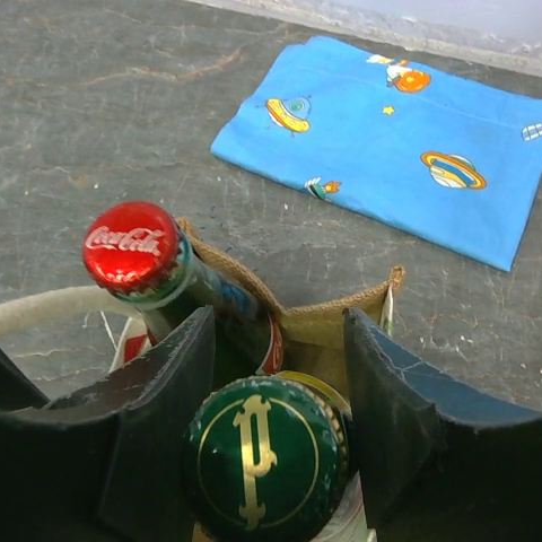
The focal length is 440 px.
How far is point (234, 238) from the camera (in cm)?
39.5
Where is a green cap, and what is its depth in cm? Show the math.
Location: (264, 457)
Edges: (182, 459), (348, 459)
Size in the image = 348 - 182 = 166 px
True size ≈ 3.7 cm
Distance from the camera = focal length · true size / size in the image = 440 · 3.7 / 166 = 9.8 cm
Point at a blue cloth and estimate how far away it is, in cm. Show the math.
Location: (417, 147)
Edges: (256, 90), (536, 188)
Size in the image = √((536 - 256)² + (188 - 90)²) = 297 px
True size ≈ 28.2 cm
Distance from the camera = focal length · true size / size in the image = 440 · 28.2 / 297 = 41.8 cm
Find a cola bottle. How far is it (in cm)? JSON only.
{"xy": [139, 254], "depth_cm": 11.9}
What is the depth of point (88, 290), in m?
0.164
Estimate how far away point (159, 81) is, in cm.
47.8
